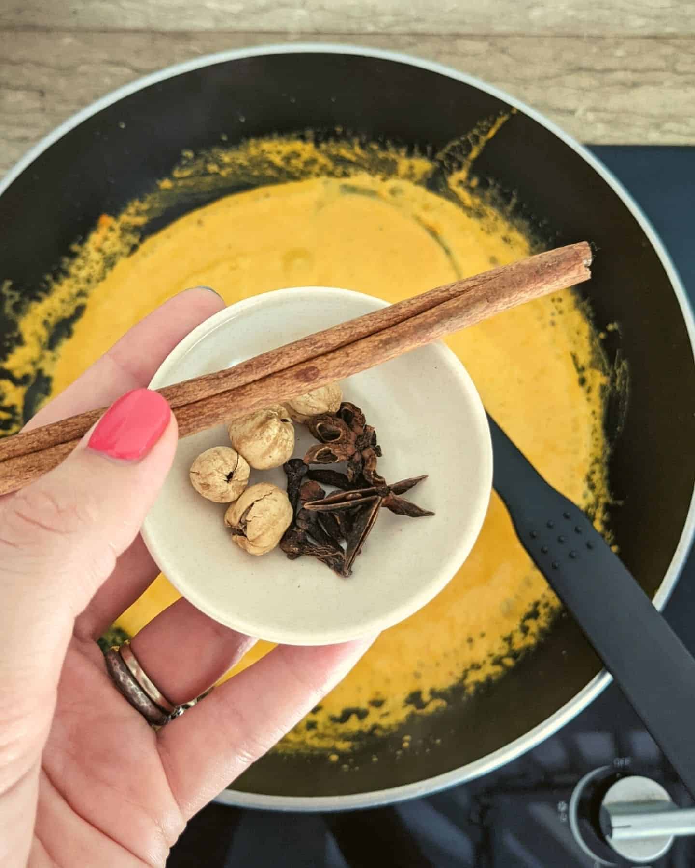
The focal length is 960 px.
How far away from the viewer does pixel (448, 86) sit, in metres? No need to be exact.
0.24
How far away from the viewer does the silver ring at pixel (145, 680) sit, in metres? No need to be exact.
0.22
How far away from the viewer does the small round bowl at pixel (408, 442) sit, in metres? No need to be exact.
0.21
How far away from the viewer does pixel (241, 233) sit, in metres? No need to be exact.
0.25
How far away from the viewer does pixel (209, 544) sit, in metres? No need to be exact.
0.20
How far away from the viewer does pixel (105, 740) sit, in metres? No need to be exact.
0.20
